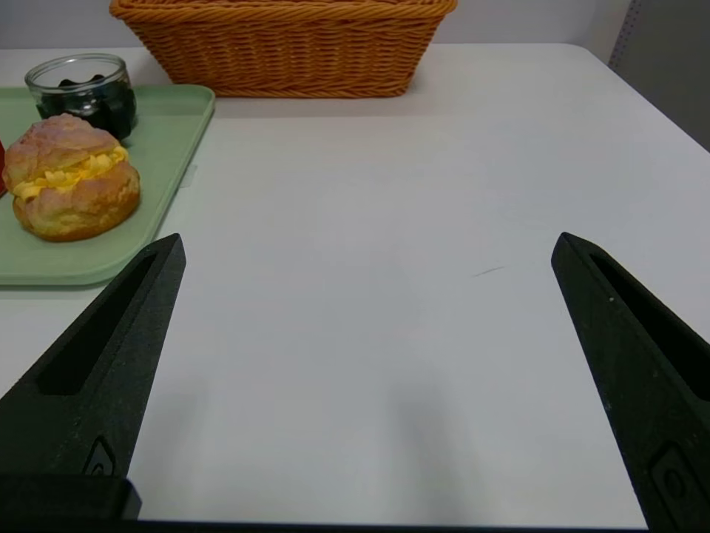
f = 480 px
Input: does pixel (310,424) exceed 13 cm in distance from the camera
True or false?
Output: true
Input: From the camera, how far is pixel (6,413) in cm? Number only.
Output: 6.5
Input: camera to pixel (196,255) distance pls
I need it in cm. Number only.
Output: 27.6
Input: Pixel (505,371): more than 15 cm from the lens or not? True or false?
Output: true
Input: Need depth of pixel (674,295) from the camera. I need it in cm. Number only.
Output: 26.4
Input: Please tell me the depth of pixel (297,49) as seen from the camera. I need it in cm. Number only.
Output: 41.4
